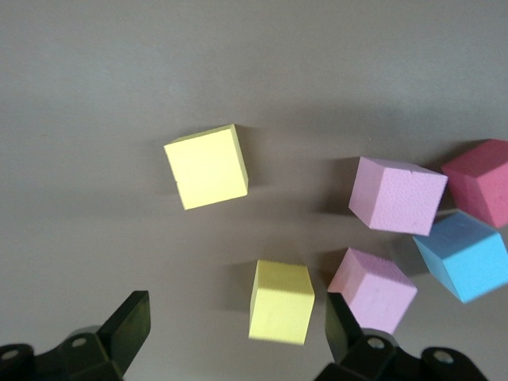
**pointing at the yellow block at (205, 159): required horizontal and vertical move
Options: left by 1.4 inches; up by 3.3 inches | right by 1.4 inches; up by 3.3 inches | left by 1.4 inches; down by 3.3 inches | right by 1.4 inches; down by 3.3 inches**
left by 1.4 inches; up by 3.3 inches

**pointing at the red block at (477, 175): required horizontal and vertical move
Options: right by 8.7 inches; down by 2.7 inches | right by 8.7 inches; up by 2.7 inches | left by 8.7 inches; down by 2.7 inches | left by 8.7 inches; up by 2.7 inches**
right by 8.7 inches; up by 2.7 inches

**Camera distance of the yellow block at (205, 159)?
Options: 10.9 inches | 6.2 inches**
10.9 inches

**Align with the blue block at (464, 253): left or right?
Options: right | left**
right

**For this image, determine the depth of the pink block at (378, 293).
Options: 12.6 inches | 5.8 inches**
12.6 inches

